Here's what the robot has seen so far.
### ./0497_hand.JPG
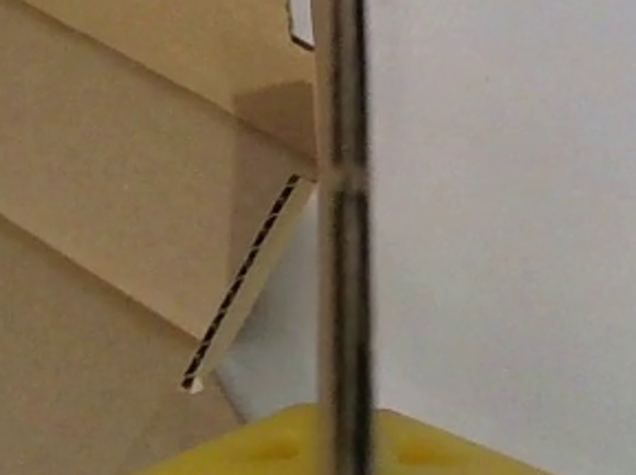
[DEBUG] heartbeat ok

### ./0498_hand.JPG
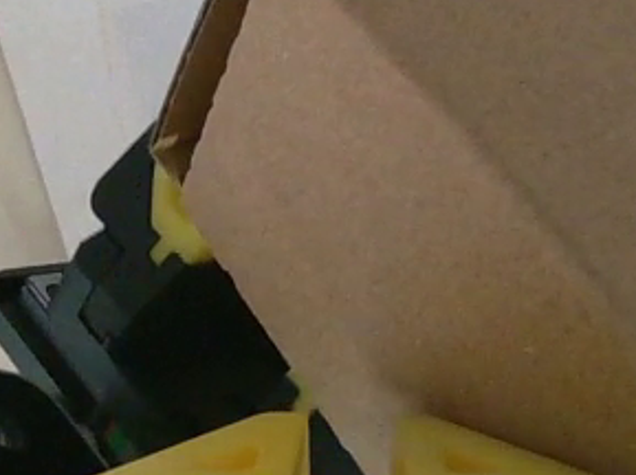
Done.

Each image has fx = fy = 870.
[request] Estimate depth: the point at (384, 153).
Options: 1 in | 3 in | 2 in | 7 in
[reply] 3 in
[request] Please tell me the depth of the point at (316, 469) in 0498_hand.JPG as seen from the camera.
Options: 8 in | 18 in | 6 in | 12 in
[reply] 6 in
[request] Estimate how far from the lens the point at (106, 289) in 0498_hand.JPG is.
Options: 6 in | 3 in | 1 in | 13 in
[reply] 6 in
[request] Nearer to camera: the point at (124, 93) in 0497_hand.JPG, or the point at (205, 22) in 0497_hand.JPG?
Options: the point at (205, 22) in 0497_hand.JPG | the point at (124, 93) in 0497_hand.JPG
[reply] the point at (205, 22) in 0497_hand.JPG
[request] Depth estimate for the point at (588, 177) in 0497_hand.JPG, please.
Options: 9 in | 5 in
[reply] 9 in
